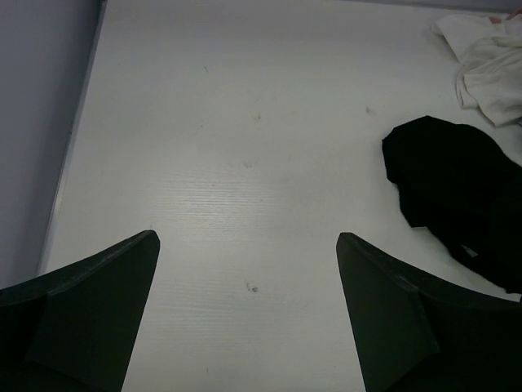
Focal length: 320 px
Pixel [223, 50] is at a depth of 0.570 m.
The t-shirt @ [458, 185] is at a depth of 0.506 m.
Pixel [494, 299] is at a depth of 0.069 m.
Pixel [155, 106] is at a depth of 0.524 m.
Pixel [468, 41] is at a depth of 0.578 m.
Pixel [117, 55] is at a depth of 0.552 m.
